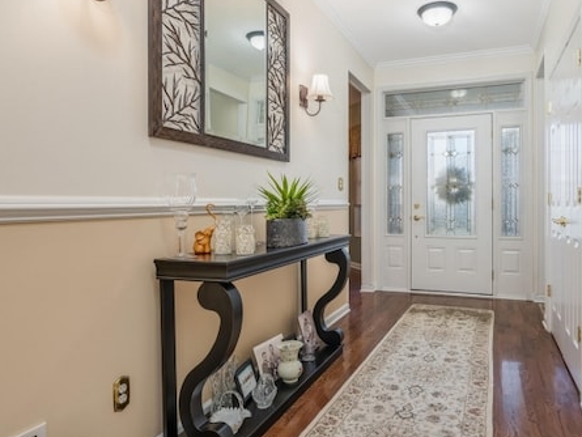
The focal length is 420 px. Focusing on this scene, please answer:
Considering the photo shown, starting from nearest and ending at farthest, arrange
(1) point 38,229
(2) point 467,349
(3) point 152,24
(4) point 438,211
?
(1) point 38,229, (3) point 152,24, (2) point 467,349, (4) point 438,211

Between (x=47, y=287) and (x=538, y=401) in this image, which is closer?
(x=47, y=287)

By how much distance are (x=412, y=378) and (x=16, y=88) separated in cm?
232

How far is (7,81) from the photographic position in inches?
52.1

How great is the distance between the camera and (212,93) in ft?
6.98

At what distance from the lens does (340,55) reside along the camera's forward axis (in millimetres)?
3837

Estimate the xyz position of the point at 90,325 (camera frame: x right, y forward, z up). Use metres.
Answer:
(-0.69, 1.57, -0.37)

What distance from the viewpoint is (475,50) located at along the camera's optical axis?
4266mm

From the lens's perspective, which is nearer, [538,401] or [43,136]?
[43,136]

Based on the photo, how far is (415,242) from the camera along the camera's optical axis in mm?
4797

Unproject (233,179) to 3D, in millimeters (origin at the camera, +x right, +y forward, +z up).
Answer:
(-302, 2342, 210)

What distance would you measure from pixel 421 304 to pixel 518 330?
1.06m

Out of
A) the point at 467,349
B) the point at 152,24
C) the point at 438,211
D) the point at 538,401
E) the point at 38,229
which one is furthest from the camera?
the point at 438,211

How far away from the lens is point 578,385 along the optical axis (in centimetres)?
216

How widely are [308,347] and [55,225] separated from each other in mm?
1791

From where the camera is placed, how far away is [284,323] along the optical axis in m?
2.86

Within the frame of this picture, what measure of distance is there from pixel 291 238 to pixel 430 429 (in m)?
1.15

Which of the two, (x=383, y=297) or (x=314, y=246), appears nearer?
(x=314, y=246)

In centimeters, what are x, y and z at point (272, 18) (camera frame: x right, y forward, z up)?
(-10, 267, 125)

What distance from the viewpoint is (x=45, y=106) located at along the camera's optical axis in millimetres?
1421

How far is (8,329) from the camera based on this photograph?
1.34 m

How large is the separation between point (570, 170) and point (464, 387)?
57.5 inches

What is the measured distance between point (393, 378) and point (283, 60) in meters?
2.13
